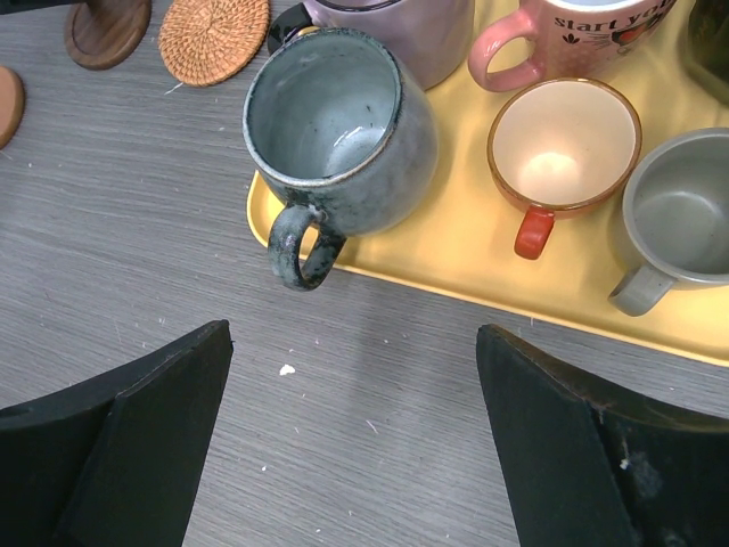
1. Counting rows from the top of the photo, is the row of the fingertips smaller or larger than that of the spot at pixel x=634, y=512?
smaller
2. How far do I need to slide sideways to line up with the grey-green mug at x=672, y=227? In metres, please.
right 0.161 metres
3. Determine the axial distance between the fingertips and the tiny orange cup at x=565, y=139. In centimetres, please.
12.5 centimetres
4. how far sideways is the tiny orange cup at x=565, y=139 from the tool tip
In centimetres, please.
right 11.2 centimetres
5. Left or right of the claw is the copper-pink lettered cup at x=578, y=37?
right
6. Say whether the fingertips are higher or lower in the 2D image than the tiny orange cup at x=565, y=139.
lower
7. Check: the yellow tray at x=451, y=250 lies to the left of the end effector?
no
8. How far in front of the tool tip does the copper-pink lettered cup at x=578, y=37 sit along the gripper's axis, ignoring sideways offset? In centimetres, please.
12.0 centimetres
